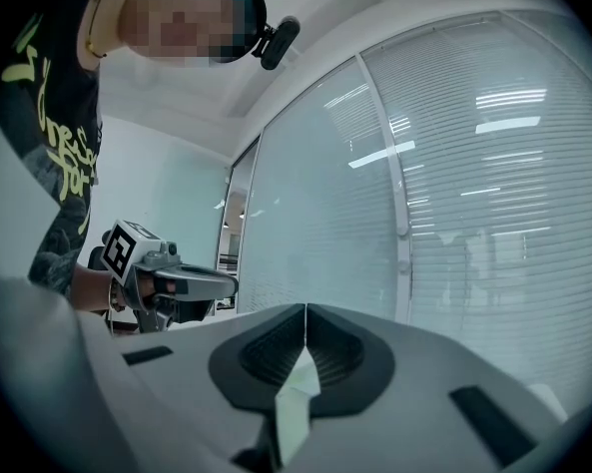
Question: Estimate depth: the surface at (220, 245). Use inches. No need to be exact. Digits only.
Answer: 77

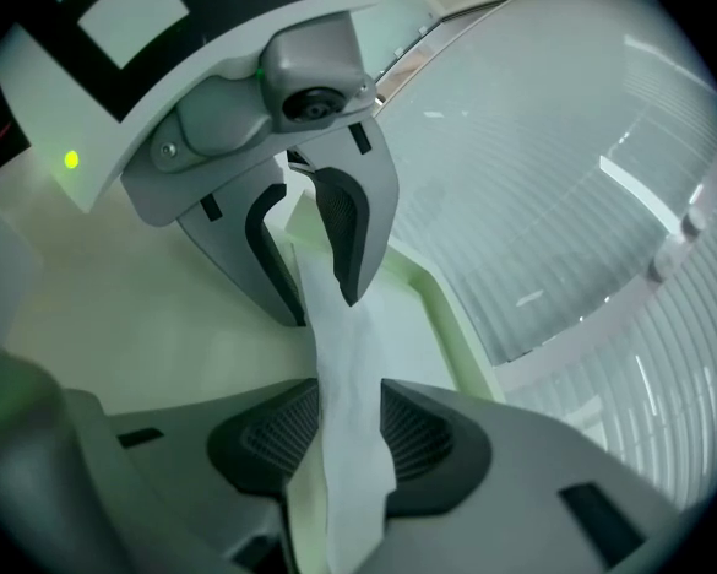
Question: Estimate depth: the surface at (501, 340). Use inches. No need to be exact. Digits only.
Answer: 8

